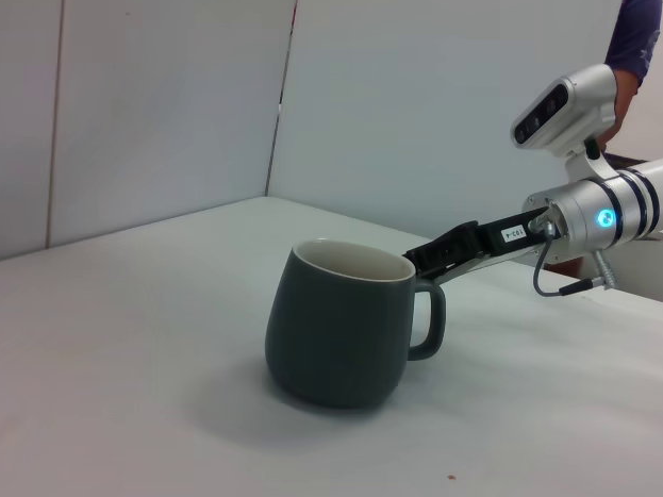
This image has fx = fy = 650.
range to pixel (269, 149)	896 mm
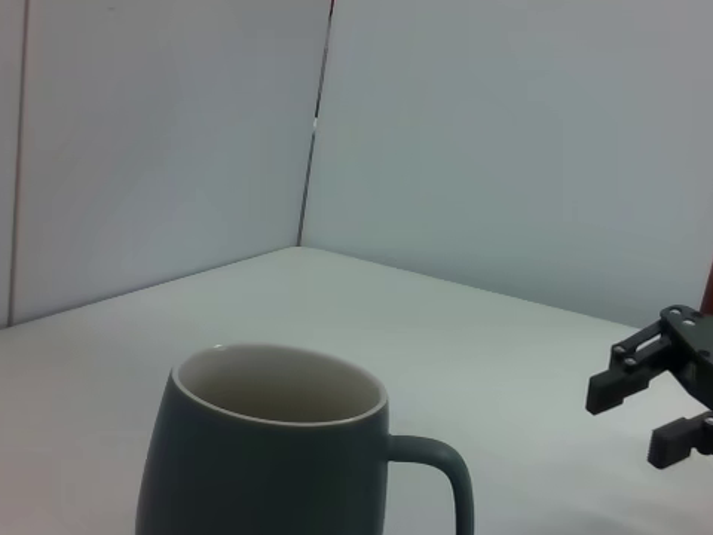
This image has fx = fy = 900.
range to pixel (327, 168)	928 mm
